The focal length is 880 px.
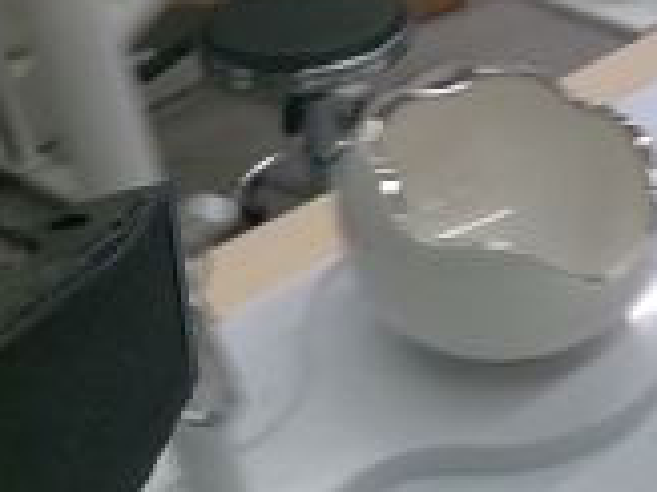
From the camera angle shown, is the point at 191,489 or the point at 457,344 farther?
the point at 457,344

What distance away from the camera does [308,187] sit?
160.3 centimetres

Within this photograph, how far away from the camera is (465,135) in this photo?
380 mm

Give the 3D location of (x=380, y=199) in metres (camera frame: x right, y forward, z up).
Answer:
(0.020, 0.321, 0.017)

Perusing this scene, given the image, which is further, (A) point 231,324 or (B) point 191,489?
(A) point 231,324

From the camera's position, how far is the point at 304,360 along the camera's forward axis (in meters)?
0.386

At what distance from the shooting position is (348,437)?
34.5 centimetres

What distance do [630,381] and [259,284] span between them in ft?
0.690

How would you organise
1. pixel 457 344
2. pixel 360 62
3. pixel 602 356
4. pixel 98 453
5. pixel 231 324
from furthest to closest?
pixel 360 62 > pixel 231 324 > pixel 602 356 > pixel 457 344 > pixel 98 453

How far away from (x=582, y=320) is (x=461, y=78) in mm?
114

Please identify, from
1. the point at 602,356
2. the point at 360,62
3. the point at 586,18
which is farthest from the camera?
the point at 586,18

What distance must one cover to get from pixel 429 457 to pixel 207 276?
201 millimetres

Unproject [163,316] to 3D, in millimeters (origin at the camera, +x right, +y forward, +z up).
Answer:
(-15, 89, -6)

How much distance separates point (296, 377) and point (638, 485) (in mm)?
145

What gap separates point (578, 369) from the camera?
0.354 meters

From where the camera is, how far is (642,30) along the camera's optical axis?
2141 millimetres

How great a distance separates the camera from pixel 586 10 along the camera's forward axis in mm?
2314

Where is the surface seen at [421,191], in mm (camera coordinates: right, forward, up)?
(40, 377, 23)

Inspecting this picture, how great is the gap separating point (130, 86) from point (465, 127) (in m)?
0.183

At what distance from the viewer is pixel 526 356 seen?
1.094 feet

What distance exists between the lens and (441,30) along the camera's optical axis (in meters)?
2.380

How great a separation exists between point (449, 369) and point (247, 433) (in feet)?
0.271

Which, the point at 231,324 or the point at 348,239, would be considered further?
the point at 231,324
